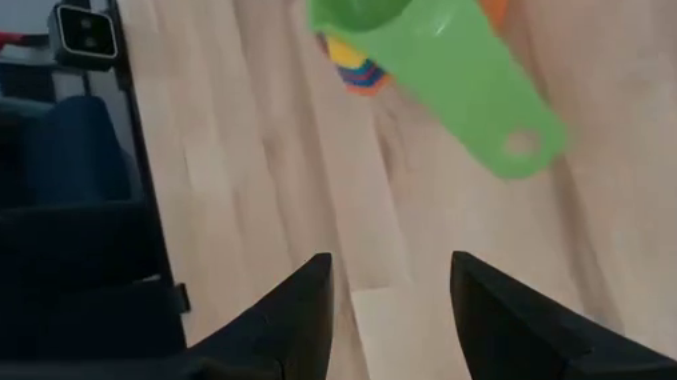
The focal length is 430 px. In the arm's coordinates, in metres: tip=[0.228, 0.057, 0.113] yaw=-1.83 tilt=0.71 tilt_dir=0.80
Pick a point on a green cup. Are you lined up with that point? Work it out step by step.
Green cup: at (393, 3)
Going straight down, the gripper lands at: (526, 225)
Error right in the image ≈ -0.032 m
Error up in the image ≈ 0.089 m
Image right, in the arm's axes = (cos(yaw), sin(yaw)) = (cos(-1.83), sin(-1.83)) = (-0.256, -0.967)
Image up, in the arm's axes = (-sin(yaw), cos(yaw)) = (0.967, -0.256)
Move = error right * image right + error up * image up = -0.032 * (-0.256, -0.967) + 0.089 * (0.967, -0.256) = (0.094, 0.008) m
New position = tip + move = (0.228, 0.057) + (0.094, 0.008) = (0.322, 0.065) m
Distance to move = sqrt(0.094^2 + 0.008^2) = 0.094 m
Lined up (within 0.02 m)? 0.094 >= 0.02, so no
